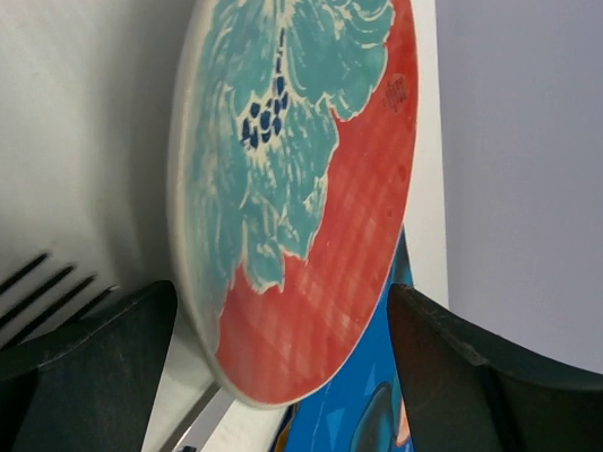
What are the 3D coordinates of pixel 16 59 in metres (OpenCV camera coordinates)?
(-0.064, -0.038, 0.099)

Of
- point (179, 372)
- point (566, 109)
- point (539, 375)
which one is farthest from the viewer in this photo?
point (566, 109)

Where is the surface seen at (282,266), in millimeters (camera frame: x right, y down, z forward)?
(-9, 18, 199)

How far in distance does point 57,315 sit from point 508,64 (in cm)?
45.2

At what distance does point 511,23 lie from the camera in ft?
1.32

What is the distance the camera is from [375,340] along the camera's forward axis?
384 mm

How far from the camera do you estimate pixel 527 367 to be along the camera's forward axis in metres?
0.08

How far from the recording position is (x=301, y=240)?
21.2 centimetres

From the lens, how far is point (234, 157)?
15.4 centimetres

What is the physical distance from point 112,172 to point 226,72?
1.82 inches

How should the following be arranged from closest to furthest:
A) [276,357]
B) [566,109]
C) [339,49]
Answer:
[276,357] → [339,49] → [566,109]

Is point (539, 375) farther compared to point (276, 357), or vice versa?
point (276, 357)

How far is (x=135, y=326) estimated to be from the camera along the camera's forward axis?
11.3cm

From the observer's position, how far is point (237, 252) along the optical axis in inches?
6.41

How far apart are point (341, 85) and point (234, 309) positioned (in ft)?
0.41

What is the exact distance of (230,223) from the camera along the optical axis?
6.17 inches

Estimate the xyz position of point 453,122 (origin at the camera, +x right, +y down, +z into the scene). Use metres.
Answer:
(0.174, -0.118, 0.512)

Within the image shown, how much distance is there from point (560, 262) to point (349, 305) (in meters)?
0.49

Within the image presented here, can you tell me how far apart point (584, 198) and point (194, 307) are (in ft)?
1.76

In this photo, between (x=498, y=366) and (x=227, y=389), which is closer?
(x=498, y=366)

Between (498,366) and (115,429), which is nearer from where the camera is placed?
(498,366)

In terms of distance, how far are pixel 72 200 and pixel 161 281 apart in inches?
1.51

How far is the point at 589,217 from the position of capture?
53.5 centimetres
